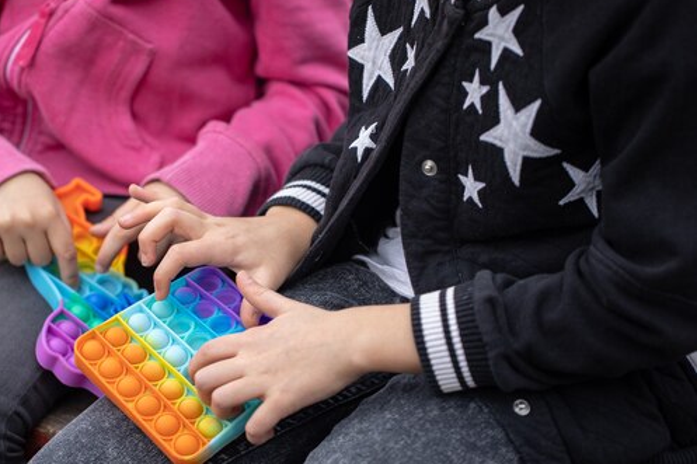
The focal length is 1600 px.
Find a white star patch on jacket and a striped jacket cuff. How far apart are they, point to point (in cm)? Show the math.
White star patch on jacket: pixel (516, 135), depth ~ 103.1 cm
Striped jacket cuff: pixel (450, 339), depth ~ 102.1 cm
Difference in the image plane ~ 13.8 cm
Depth difference = 103.1 - 102.1 = 1.0 cm
Total distance = sqrt(difference in the image plane**2 + depth difference**2) = sqrt(13.8**2 + 1.0**2) = 13.8 cm
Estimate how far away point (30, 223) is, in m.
1.25
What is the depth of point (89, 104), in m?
1.35
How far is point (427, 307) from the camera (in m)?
1.03
